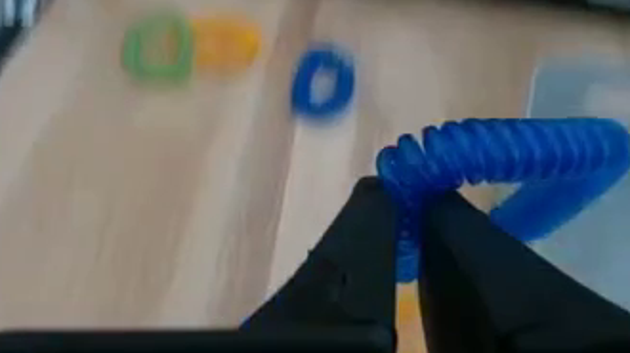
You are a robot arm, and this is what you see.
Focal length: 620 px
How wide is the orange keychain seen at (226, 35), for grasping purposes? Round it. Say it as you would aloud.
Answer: Two inches
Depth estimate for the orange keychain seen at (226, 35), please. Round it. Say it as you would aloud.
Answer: Seventeen inches
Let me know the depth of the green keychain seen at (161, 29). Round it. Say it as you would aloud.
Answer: Sixteen inches
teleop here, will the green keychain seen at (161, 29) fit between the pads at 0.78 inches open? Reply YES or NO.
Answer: NO
